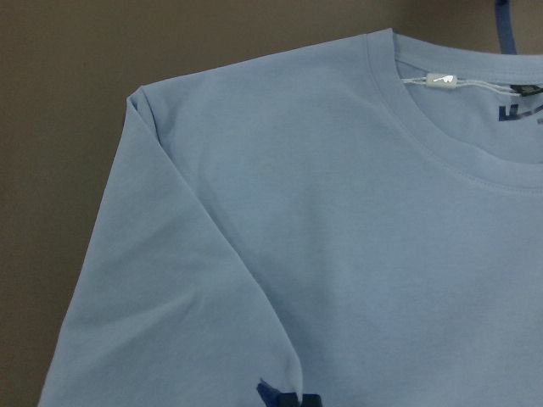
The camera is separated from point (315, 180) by 22.8 centimetres.
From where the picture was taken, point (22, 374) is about 19.4 centimetres away.
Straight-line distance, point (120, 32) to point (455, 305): 27.0 centimetres.
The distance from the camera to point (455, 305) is 20.2 centimetres.
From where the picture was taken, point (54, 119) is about 24.6 centimetres away.
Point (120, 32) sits 27.0 centimetres from the camera.
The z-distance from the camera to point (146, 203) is 22.4 centimetres.
